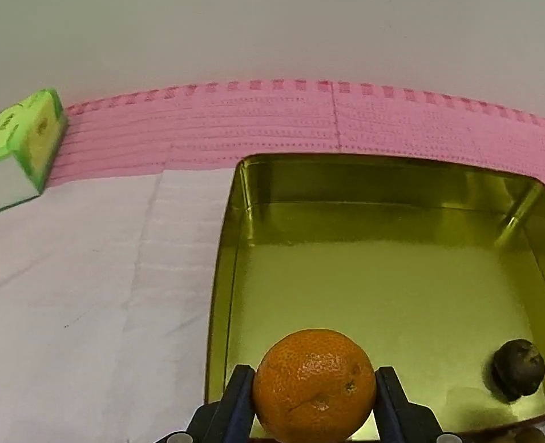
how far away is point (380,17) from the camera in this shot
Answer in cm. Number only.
32.7

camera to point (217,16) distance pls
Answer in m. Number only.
0.341

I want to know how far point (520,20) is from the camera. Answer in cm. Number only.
28.7

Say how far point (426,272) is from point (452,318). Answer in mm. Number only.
37

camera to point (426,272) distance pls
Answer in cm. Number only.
22.3

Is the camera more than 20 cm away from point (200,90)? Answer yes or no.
yes

